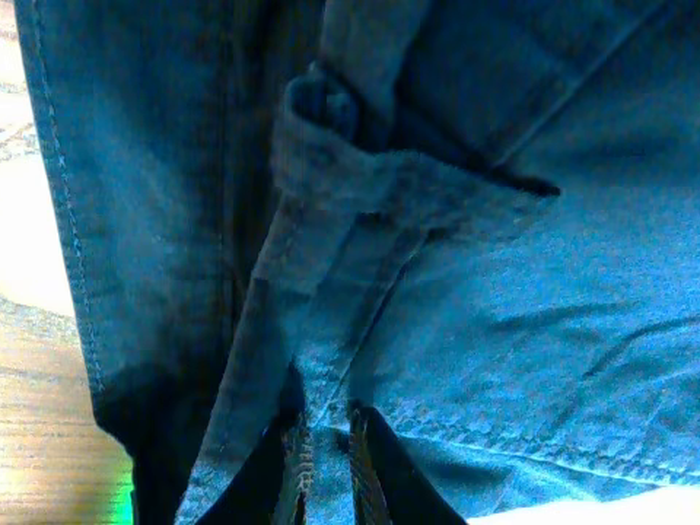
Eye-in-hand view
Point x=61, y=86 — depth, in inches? 3.5 inches.
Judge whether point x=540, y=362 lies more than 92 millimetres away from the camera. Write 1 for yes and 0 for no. 1
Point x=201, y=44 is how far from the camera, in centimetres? Maybe 8.8 centimetres.
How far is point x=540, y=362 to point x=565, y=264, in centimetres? Looks like 3.0 centimetres.
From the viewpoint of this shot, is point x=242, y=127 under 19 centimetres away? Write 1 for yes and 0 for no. 1
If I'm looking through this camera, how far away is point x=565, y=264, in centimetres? It's 12.7 centimetres away.
